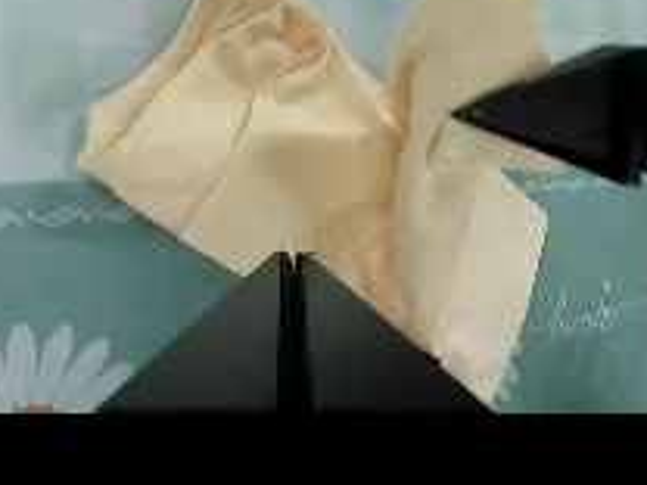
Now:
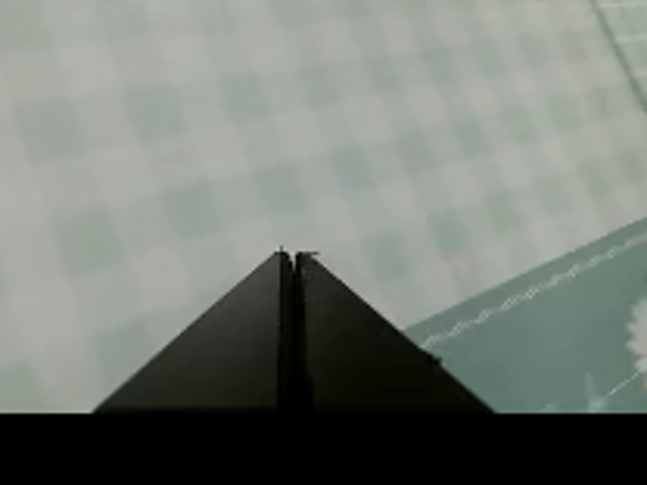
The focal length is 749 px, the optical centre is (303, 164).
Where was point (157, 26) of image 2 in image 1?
out of view
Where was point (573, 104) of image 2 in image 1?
out of view
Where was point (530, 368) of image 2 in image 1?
[556, 252]
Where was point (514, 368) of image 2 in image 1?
[542, 246]
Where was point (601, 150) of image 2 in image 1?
out of view
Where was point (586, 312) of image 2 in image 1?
[620, 223]
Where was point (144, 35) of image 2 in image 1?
out of view
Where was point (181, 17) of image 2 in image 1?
out of view
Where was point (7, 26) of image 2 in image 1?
out of view
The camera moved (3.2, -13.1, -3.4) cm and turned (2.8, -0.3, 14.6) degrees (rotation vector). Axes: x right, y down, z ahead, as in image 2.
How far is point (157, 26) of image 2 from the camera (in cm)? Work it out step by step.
In image 1: out of view, so can't triangulate
Estimated depth: about 56.0 cm
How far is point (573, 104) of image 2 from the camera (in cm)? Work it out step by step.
In image 1: out of view, so can't triangulate
Estimated depth: about 82.5 cm
